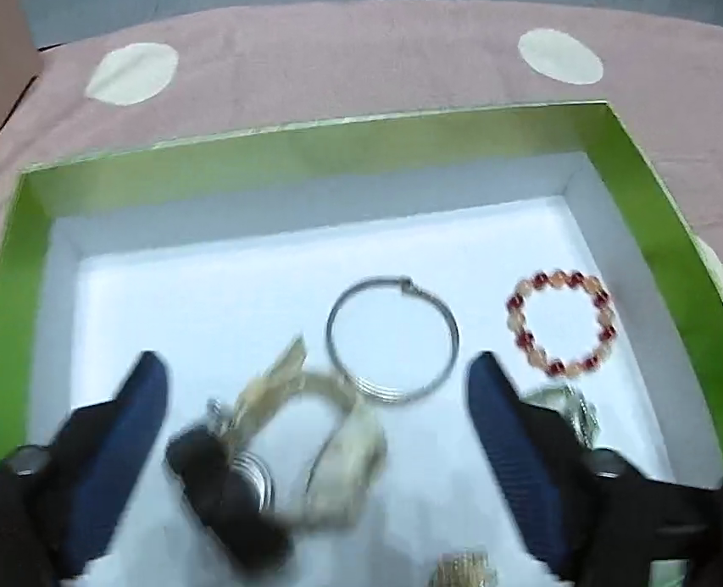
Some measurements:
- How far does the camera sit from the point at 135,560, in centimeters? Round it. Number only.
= 18
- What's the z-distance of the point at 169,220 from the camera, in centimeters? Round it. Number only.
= 23
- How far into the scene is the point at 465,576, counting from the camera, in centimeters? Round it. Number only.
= 18
